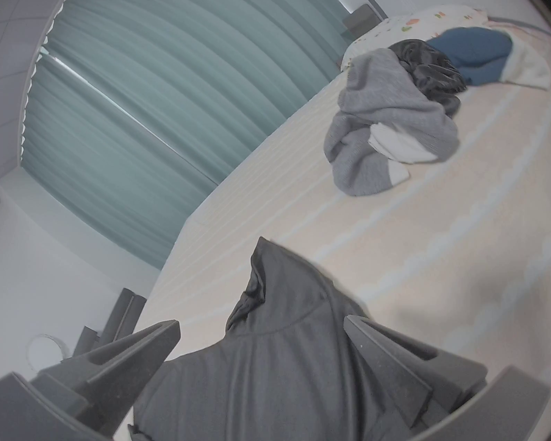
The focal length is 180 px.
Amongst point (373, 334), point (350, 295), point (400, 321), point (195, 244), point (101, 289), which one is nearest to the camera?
point (373, 334)

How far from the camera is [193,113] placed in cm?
116.8

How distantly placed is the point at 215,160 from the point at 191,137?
272 mm

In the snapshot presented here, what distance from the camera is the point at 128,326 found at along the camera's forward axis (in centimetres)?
142.3

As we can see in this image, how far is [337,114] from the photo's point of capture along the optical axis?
31.5cm

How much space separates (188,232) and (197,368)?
93.7 cm

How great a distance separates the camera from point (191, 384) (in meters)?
0.211

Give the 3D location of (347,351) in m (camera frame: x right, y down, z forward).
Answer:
(0.064, 0.110, 0.127)

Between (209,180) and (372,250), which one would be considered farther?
(209,180)

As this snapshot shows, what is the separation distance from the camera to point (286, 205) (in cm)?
38.1

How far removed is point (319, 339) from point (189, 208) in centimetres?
179.7

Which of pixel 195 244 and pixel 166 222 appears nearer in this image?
pixel 195 244

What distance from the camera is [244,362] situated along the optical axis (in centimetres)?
18.9

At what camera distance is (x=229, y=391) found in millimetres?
167

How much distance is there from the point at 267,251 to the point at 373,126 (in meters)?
0.257

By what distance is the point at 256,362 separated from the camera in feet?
0.591

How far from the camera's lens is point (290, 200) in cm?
38.0

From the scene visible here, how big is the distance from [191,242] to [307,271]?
0.773m

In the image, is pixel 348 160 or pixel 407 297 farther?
pixel 348 160

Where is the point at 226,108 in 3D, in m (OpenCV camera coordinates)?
(-0.346, -0.834, 1.183)

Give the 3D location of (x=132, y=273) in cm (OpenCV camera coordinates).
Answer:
(-190.1, 68.8, 188.0)

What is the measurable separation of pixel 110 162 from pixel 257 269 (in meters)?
1.939

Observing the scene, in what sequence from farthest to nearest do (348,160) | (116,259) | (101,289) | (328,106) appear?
(116,259), (101,289), (328,106), (348,160)
